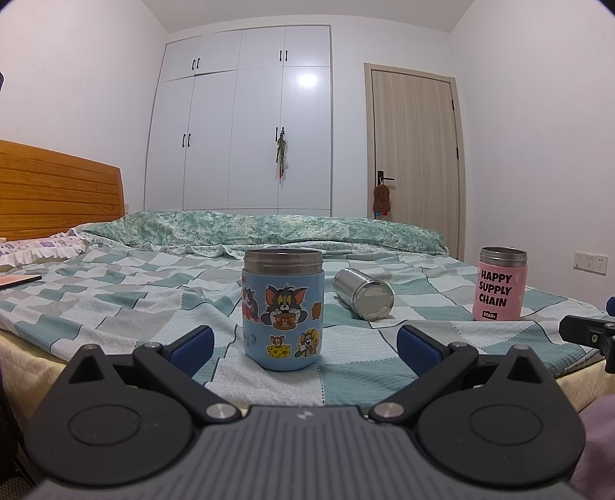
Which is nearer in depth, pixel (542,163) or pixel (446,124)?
It looks like pixel (542,163) is nearer.
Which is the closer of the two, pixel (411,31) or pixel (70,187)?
That would be pixel (70,187).
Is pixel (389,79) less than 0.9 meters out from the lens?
No.
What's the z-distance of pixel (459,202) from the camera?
I'd say 2.30 meters.
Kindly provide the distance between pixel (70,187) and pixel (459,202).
The distance is about 3.01 meters.
